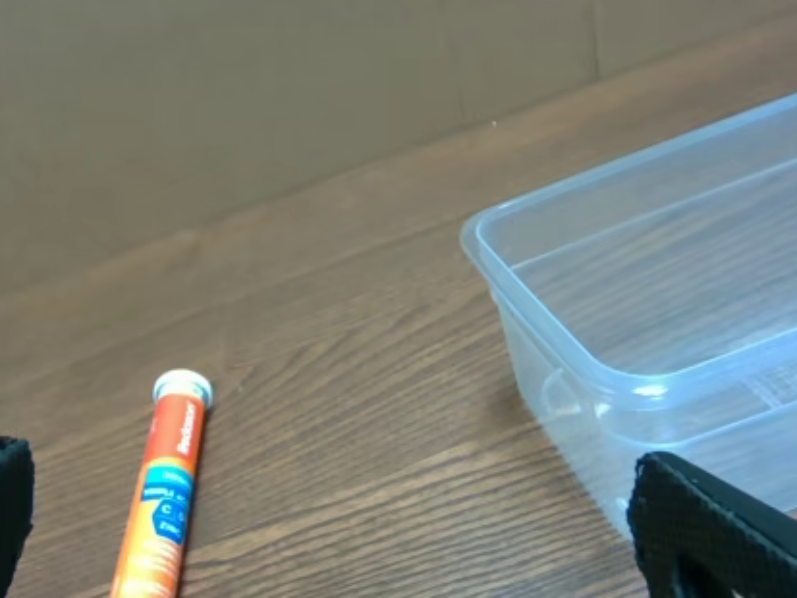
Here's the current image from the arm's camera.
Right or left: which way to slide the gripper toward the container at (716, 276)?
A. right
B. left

A

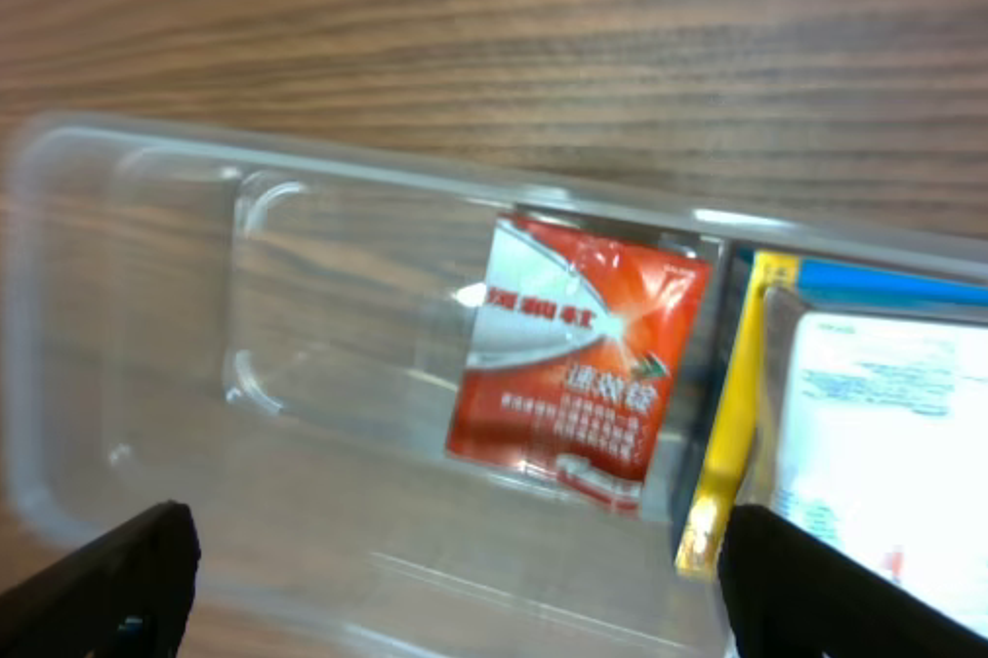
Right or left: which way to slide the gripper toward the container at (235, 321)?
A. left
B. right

A

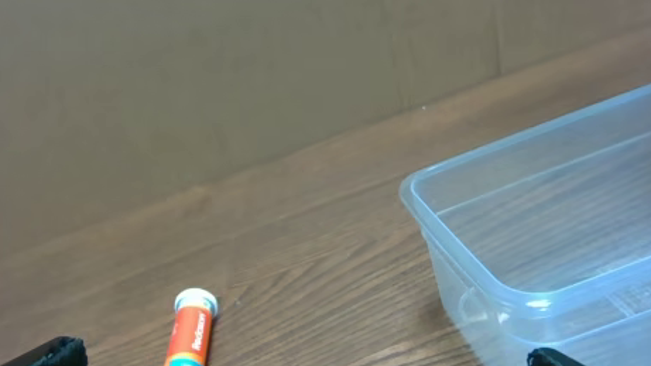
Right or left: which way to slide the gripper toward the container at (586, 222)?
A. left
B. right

B

